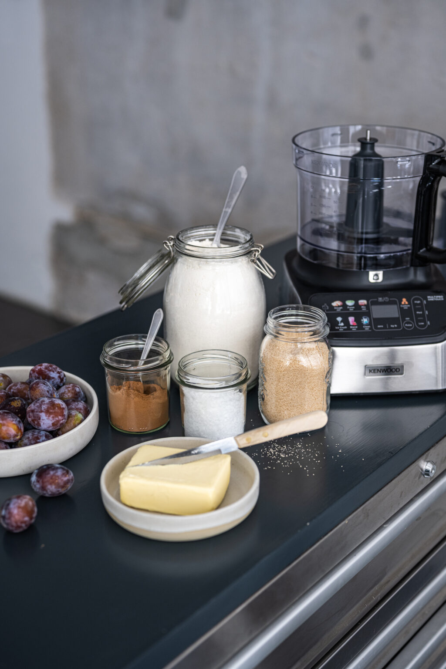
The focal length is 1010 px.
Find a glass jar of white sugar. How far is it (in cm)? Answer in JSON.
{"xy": [208, 292], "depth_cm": 111.7}
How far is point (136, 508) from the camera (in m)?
0.950
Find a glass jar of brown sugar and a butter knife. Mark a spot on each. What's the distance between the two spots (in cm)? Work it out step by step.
Glass jar of brown sugar: at (293, 363), depth ≈ 108.2 cm
Butter knife: at (246, 439), depth ≈ 100.1 cm
Gap across the image ≈ 9.0 cm
Depth gap = 108.2 − 100.1 = 8.1 cm
Total distance = √(gap across the image² + depth gap²) = √(9.0² + 8.1²) = 12.1 cm
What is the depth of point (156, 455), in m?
0.990
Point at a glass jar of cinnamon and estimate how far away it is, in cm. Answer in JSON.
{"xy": [137, 383], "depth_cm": 107.1}
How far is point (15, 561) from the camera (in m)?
0.920
